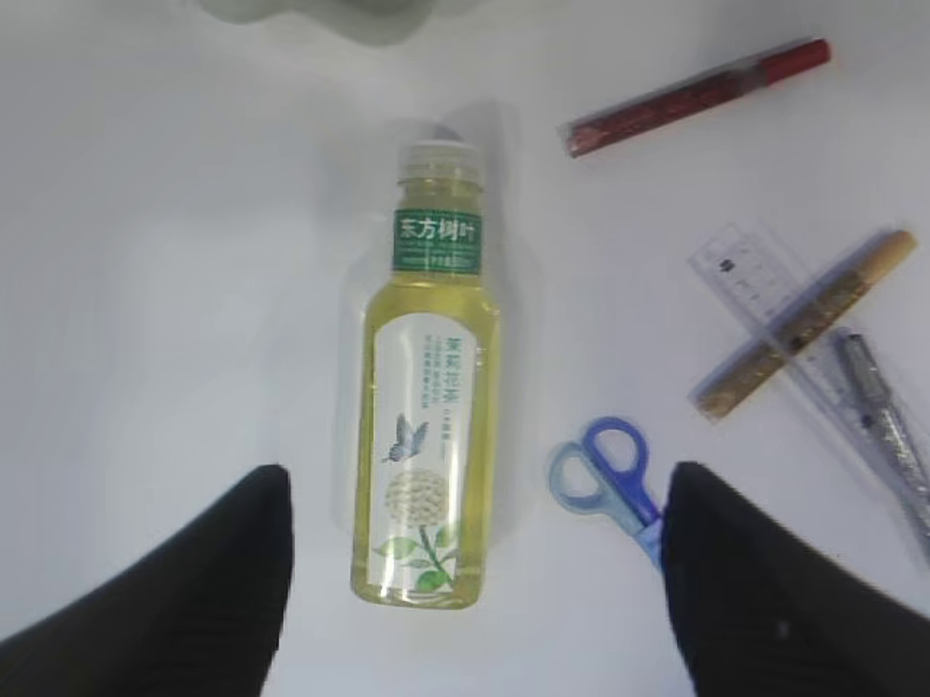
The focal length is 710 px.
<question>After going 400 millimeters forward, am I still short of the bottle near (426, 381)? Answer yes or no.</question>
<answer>No.</answer>
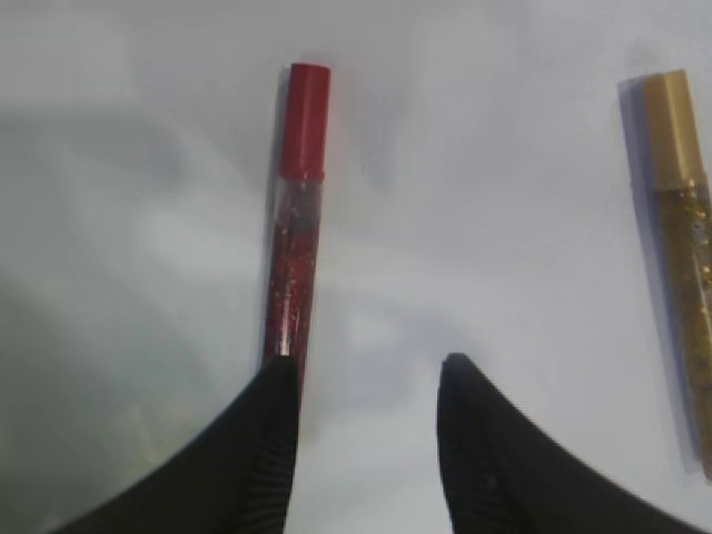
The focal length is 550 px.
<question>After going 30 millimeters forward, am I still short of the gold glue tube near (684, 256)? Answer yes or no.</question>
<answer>Yes.</answer>
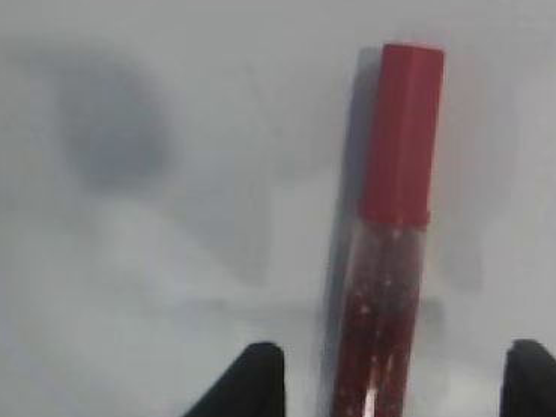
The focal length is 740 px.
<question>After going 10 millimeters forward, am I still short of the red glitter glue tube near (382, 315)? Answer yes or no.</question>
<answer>Yes.</answer>
